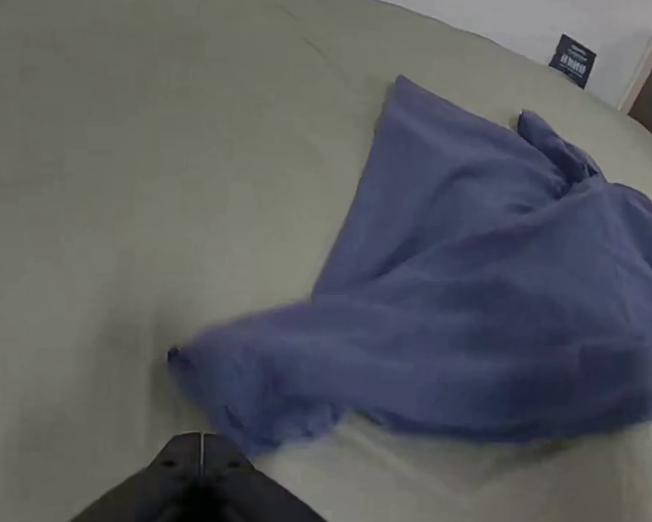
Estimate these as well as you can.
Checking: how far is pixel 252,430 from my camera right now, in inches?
It's 6.5 in away.
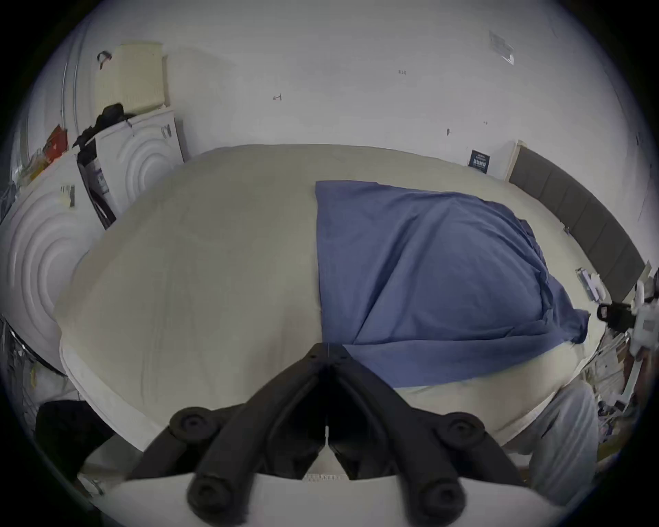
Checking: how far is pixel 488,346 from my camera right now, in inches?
It's 7.0 in away.
